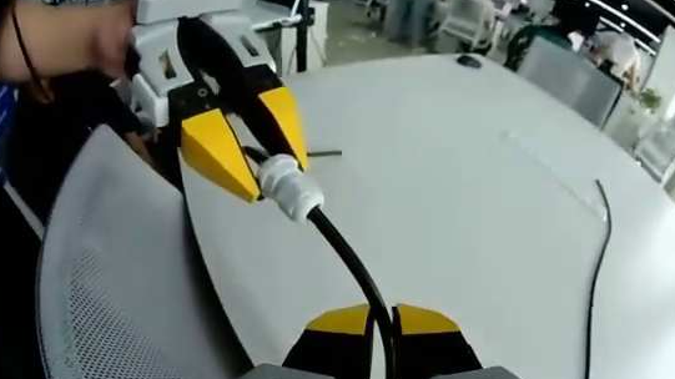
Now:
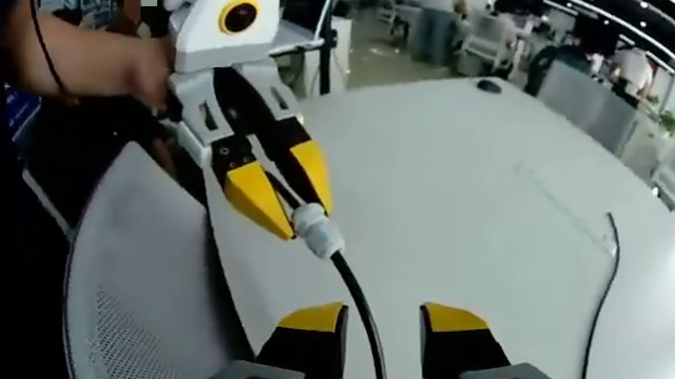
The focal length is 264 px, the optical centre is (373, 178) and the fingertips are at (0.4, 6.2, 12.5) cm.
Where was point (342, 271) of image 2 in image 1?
[326, 233]
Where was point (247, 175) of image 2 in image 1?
[205, 124]
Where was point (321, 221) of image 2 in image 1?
[292, 173]
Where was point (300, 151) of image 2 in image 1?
[270, 97]
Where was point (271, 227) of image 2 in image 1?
[233, 186]
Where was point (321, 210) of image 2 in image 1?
[293, 162]
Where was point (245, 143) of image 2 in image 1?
[206, 92]
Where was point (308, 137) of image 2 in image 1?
[281, 84]
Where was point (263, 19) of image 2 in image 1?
out of view
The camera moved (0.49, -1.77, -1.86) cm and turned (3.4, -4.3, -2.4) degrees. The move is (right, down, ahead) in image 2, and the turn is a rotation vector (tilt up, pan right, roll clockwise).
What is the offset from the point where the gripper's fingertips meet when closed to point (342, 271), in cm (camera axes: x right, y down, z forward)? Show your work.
In image 1: (326, 233)
Lens distortion: too large to triangulate
Depth by eye ≈ 13.4 cm
Right of the camera ≈ -1.7 cm
Down from the camera ≈ 5.0 cm
Offset = (right, down, depth) − fingertips = (-1.7, 5.0, 13.4) − (0.4, 6.2, 12.5) = (-2.1, -1.2, 0.9) cm
Between the fingers? maybe
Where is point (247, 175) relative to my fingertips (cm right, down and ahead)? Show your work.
In image 1: (205, 124)
Lens distortion: too large to triangulate
Depth by eye ≈ 13.2 cm
Right of the camera ≈ -6.8 cm
Down from the camera ≈ -0.2 cm
Offset = (right, down, depth) − fingertips = (-6.8, -0.2, 13.2) − (0.4, 6.2, 12.5) = (-7.2, -6.4, 0.7) cm
Between the fingers? no
